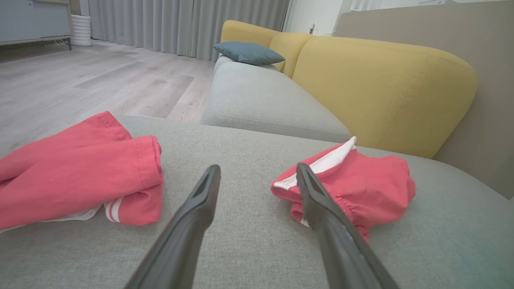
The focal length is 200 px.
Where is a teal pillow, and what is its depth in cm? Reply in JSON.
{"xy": [245, 52], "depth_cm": 157.7}
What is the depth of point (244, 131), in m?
0.474
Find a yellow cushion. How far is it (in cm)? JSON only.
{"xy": [395, 88], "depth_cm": 64.1}
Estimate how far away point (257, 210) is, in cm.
25.3
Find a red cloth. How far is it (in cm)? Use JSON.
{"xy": [86, 167], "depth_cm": 18.3}
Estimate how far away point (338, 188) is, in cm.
23.9
